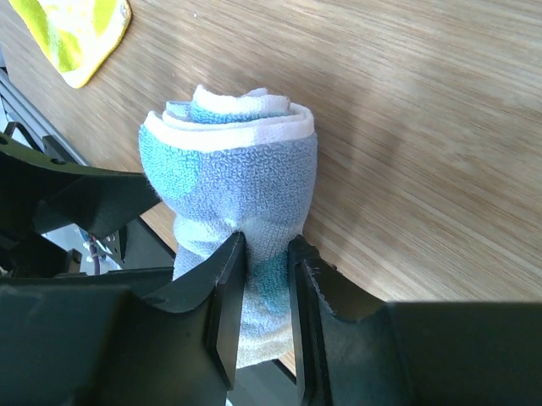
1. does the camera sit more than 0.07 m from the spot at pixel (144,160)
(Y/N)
Y
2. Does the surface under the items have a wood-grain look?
Yes, the surface has a wood-grain look.
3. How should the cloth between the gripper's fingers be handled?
Grip it gently but firmly around its layers so that it doesn't come undone.
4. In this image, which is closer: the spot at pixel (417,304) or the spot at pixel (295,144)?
spot at pixel (417,304)
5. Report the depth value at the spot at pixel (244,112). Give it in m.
0.115
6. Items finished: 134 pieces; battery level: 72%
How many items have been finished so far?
134 pieces
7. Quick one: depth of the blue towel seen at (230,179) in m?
0.116
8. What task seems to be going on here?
Folding or rolling small towels
